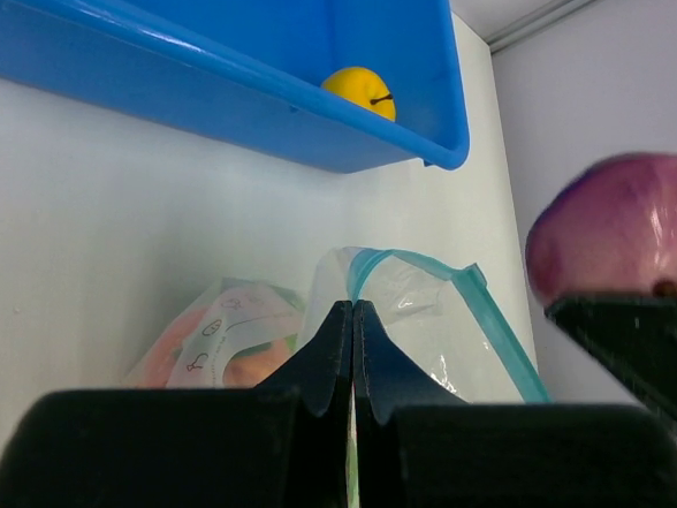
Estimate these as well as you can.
pixel (539, 159) depth - 79 cm
farther one between pixel (107, 270) and pixel (489, 240) - pixel (489, 240)
direct distance pixel (130, 330)–pixel (28, 350) - 6 cm
closer to camera (pixel (28, 350) vs pixel (130, 330)) - pixel (28, 350)
camera depth of pixel (377, 397) - 8 cm
distance from camera to pixel (81, 379) - 26 cm
